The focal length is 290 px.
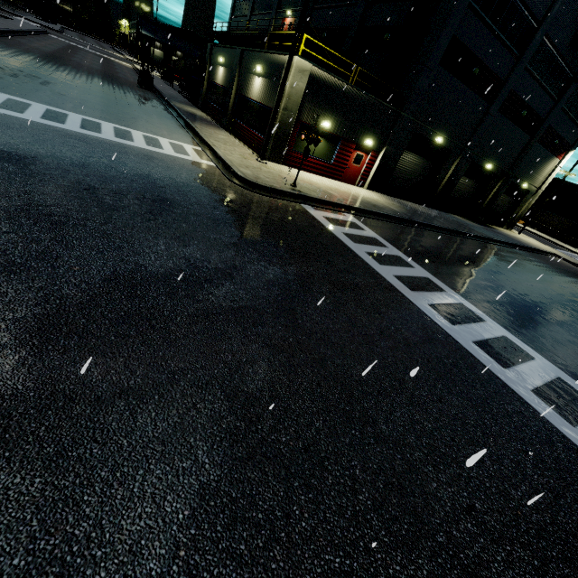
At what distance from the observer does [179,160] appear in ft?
36.5

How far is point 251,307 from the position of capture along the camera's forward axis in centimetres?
504

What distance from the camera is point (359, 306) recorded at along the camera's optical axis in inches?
253

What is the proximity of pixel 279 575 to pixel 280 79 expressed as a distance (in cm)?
1869

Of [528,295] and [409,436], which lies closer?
[409,436]

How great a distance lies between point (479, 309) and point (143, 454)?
9.63 m

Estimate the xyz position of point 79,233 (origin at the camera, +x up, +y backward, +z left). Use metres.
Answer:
(0.98, -5.08, 3.69)

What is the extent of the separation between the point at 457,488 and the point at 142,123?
1776cm

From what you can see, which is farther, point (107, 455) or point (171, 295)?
point (171, 295)

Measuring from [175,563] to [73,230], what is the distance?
5171 millimetres

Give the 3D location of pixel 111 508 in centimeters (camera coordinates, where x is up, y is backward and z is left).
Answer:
(-173, -228, 140)

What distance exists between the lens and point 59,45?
33.1 m

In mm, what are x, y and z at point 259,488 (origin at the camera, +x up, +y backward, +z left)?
(-1899, -2756, 280)

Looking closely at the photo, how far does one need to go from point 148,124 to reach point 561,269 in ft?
102

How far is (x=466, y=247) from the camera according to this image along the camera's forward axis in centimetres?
1678

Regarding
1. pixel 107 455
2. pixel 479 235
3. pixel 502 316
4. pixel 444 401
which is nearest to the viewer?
pixel 107 455

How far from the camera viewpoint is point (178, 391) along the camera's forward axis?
328 centimetres

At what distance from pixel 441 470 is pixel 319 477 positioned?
5.64 ft

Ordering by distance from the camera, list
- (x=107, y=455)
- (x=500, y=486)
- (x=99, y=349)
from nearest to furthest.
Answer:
(x=107, y=455)
(x=99, y=349)
(x=500, y=486)

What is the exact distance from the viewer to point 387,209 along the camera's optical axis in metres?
16.8

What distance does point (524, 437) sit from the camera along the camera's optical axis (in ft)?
15.4

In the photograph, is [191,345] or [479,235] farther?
[479,235]

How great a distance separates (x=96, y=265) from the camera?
455 centimetres
